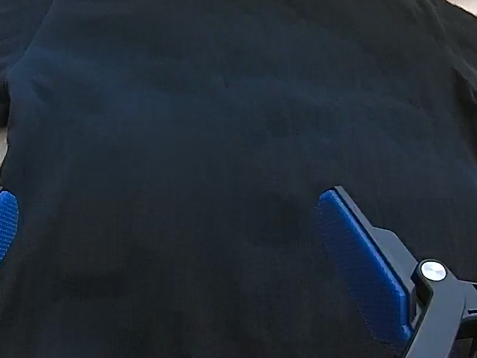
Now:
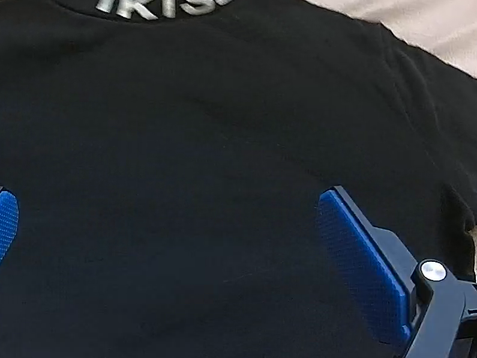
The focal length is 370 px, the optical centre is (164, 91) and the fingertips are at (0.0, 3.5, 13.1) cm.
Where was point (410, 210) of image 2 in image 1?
[428, 78]
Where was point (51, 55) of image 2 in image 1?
out of view
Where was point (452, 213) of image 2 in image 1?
[460, 84]
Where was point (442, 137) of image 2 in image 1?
[448, 40]
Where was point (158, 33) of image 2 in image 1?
out of view
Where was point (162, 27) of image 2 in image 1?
out of view
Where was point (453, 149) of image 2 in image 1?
[458, 51]
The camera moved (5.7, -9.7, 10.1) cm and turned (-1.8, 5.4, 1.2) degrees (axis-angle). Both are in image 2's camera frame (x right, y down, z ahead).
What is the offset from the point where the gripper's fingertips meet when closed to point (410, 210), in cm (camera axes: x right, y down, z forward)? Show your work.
Same point in image 1: (428, 78)
Lens distortion: too large to triangulate
Estimated depth ≈ 18.8 cm
Right of the camera ≈ 15.6 cm
Down from the camera ≈ 7.6 cm
Offset = (right, down, depth) - fingertips = (15.6, 7.6, 18.8) - (0.0, 3.5, 13.1) = (15.6, 4.1, 5.7) cm
Would closing now pinch that exact spot? no
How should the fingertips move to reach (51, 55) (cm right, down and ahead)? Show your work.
Same point in image 1: out of view, so can't triangulate
Estimated depth ≈ 21.6 cm
Right of the camera ≈ -6.9 cm
Down from the camera ≈ -2.1 cm
Offset = (right, down, depth) - fingertips = (-6.9, -2.1, 21.6) - (0.0, 3.5, 13.1) = (-6.9, -5.6, 8.5) cm
Would closing now pinch that exact spot? no
